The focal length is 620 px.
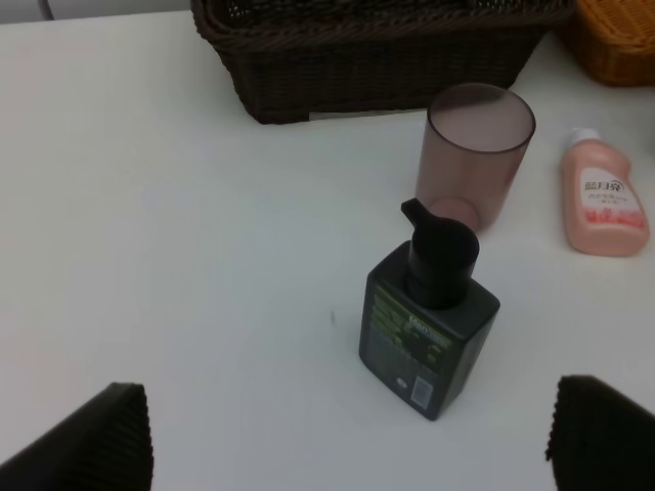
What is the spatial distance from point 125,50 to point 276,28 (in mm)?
232

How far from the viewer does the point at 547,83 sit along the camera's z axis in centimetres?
61.9

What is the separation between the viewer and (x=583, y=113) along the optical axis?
59.3 centimetres

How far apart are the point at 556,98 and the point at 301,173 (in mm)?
265

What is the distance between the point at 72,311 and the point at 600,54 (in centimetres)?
51.0

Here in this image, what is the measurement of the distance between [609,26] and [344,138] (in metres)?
0.27

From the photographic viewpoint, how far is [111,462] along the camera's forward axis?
0.310ft

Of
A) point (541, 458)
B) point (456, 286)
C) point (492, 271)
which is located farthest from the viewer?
point (492, 271)

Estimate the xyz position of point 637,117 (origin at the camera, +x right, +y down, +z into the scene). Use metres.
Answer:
(0.292, -0.116, 0.590)

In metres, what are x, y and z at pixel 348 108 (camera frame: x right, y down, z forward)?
(0.020, -0.120, 0.565)

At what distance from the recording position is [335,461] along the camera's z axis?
0.38m

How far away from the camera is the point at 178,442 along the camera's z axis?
0.39 metres

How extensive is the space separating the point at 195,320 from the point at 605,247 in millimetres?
308

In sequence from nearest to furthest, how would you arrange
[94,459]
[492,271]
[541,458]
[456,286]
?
[94,459], [456,286], [541,458], [492,271]

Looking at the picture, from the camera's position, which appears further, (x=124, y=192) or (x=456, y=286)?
(x=124, y=192)

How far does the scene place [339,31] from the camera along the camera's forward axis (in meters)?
0.47

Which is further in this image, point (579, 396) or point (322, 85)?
point (322, 85)

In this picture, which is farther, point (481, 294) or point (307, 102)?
point (307, 102)

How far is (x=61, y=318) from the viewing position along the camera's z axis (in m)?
0.44

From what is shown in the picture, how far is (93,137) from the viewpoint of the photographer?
21.86 inches

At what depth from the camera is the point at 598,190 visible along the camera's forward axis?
475 millimetres

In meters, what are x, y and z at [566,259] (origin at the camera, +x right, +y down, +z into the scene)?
(0.186, 0.014, 0.485)

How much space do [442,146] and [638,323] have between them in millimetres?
193
